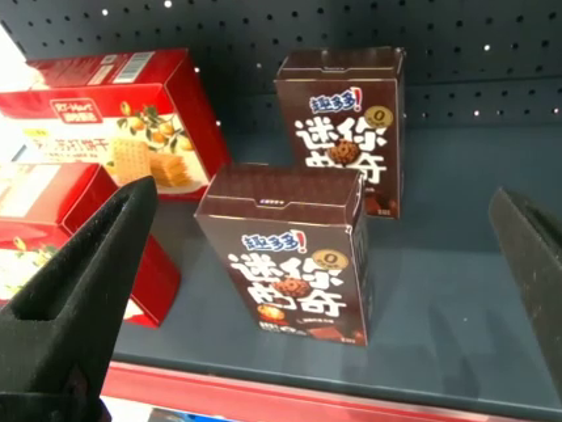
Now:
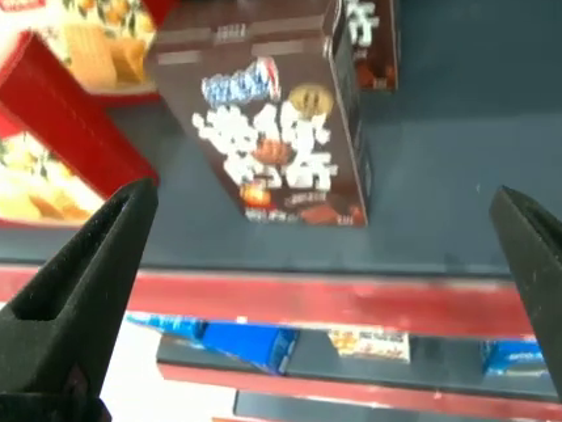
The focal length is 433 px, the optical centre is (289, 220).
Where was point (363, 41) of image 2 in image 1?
[372, 180]
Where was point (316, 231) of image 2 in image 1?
[321, 344]
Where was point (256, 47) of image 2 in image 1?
[291, 222]
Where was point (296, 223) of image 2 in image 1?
[304, 336]
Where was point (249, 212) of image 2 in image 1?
[263, 323]
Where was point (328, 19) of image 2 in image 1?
[349, 205]
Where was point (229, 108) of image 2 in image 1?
[261, 255]
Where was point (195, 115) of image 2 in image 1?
[231, 255]
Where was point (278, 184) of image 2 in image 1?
[293, 307]
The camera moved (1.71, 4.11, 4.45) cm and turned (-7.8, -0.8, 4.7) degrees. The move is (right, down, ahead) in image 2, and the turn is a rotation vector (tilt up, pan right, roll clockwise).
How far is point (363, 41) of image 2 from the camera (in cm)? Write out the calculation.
In image 1: (372, 180)
Lens distortion: small
Without the rotation = (372, 180) rotated by (7.8, 0.8, -4.7) degrees = (374, 112)
Parallax in y = 112 − 41 = 71 px
Pixels from centre = 112 − 220 = -108 px
Depth = (focal length × move down − pixels from centre × move ahead) ÷ parallax = (433 × 4.11 − (-108) × 4.45) ÷ 71 = (1779.63 − (-480.6)) ÷ 71 = 2260.23 ÷ 71 = 31.8 cm
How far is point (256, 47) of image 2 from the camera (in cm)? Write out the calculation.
In image 1: (291, 222)
Lens distortion: small
Without the rotation = (291, 222) rotated by (7.8, 0.8, -4.7) degrees = (295, 162)
Parallax in y = 162 − 47 = 115 px
Pixels from centre = 162 − 220 = -58 px
Depth = (focal length × move down − pixels from centre × move ahead) ÷ parallax = (433 × 4.11 − (-58) × 4.45) ÷ 115 = (1779.63 − (-258.1)) ÷ 115 = 2037.73 ÷ 115 = 17.7 cm
